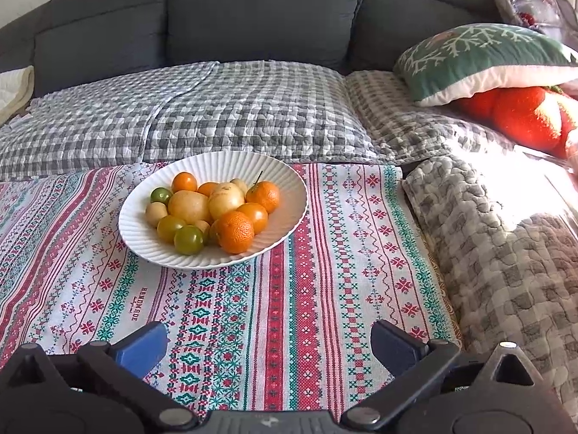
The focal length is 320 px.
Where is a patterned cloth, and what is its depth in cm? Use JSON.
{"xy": [272, 332], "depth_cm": 26.4}
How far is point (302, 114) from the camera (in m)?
0.468
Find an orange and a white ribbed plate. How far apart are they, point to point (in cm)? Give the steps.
Orange: pixel (234, 226), depth ≈ 28.1 cm
White ribbed plate: pixel (212, 166), depth ≈ 40.8 cm
Gap in the image plane ≈ 9.9 cm
Depth gap = 40.8 − 28.1 = 12.7 cm
Distance = √(gap in the image plane² + depth gap²) = √(9.9² + 12.7²) = 16.1 cm
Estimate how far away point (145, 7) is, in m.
0.750
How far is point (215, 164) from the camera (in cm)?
40.8
